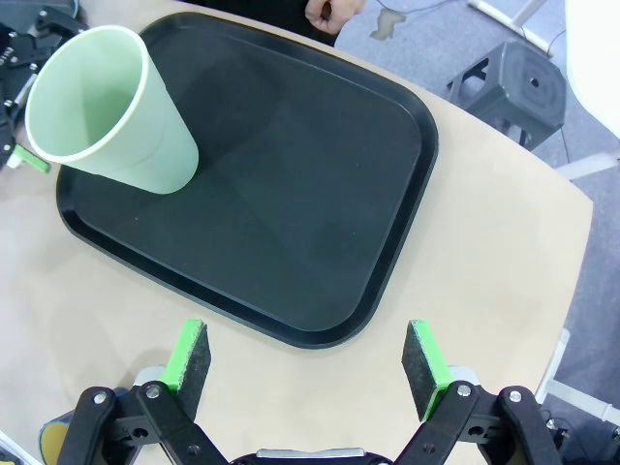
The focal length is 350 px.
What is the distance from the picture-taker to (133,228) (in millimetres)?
307

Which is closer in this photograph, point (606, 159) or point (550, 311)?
point (550, 311)

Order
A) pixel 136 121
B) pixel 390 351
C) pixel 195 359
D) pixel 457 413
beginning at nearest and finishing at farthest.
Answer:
pixel 457 413 < pixel 195 359 < pixel 136 121 < pixel 390 351

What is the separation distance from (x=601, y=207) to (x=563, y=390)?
903mm

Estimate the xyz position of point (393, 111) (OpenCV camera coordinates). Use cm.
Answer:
(8.3, -13.0, 32.7)

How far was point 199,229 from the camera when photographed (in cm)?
31.1

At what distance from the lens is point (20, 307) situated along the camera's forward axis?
11.75 inches

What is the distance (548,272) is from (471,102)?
0.880 meters

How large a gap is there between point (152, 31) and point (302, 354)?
0.379 meters

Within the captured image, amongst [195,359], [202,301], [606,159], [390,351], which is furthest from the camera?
[606,159]

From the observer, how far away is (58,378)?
0.298 m

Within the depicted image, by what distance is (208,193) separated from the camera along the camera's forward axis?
1.027ft

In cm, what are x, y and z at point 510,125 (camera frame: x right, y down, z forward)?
(70.0, -41.0, 104.5)

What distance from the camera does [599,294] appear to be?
1.267m

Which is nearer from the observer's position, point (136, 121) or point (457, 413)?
point (457, 413)

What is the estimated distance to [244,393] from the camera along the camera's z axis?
12.14 inches

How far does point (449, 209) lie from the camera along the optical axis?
1.077 feet

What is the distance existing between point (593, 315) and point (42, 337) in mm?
1932

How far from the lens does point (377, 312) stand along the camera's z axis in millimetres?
319

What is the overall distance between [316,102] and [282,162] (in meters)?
0.070

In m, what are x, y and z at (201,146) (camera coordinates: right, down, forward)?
(-0.104, -0.091, 0.315)

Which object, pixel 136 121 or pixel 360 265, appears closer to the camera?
pixel 136 121

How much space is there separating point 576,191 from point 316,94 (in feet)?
1.100
